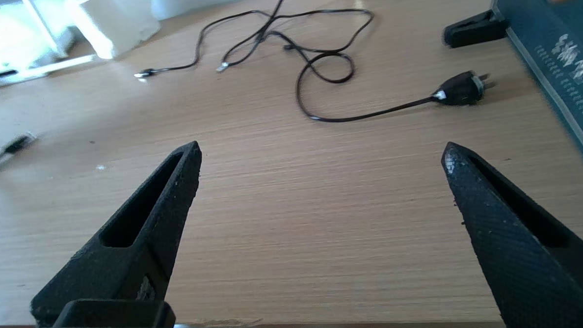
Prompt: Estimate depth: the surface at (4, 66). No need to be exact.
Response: Around 0.63 meters.

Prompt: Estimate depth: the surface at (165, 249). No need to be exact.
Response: Around 0.08 meters.

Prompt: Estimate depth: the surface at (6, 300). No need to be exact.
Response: Around 0.32 meters.

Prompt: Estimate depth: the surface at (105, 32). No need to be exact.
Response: Around 0.55 meters.

